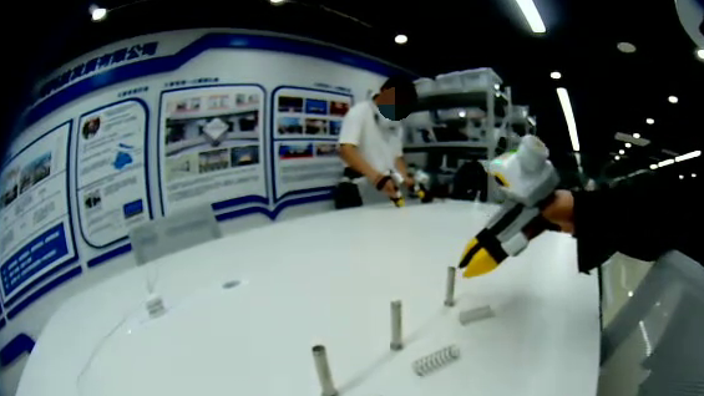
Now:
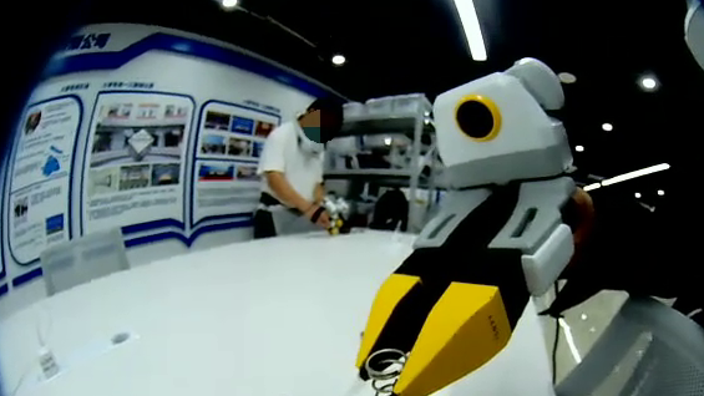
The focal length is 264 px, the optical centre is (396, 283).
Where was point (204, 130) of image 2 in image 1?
[279, 113]
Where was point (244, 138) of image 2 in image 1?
[320, 118]
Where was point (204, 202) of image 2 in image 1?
[288, 178]
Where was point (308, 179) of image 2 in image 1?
[388, 154]
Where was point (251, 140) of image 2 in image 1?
[326, 119]
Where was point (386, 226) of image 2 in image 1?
[467, 196]
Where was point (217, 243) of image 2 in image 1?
[301, 214]
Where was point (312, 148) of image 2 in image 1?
[389, 124]
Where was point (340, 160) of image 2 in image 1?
[417, 133]
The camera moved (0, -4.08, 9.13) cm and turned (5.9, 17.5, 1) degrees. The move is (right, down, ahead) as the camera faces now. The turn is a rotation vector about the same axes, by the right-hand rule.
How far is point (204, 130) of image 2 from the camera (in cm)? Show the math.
Same point in image 1: (279, 113)
Lens distortion: too large to triangulate
Estimated depth: about 149.7 cm
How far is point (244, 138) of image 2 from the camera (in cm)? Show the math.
Same point in image 1: (320, 118)
Lens distortion: too large to triangulate
Estimated depth: about 192.0 cm
